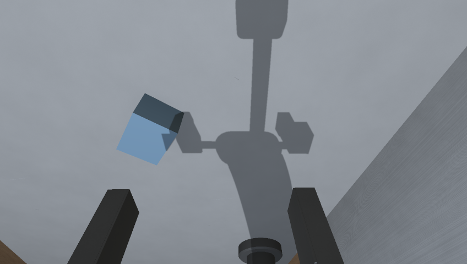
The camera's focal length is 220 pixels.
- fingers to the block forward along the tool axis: 10.0cm
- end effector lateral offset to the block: 6.9cm to the left
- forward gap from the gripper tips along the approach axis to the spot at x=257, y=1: 12.6cm
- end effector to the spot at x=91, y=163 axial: 14.5cm
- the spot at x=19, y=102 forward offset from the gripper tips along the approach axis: 14.0cm
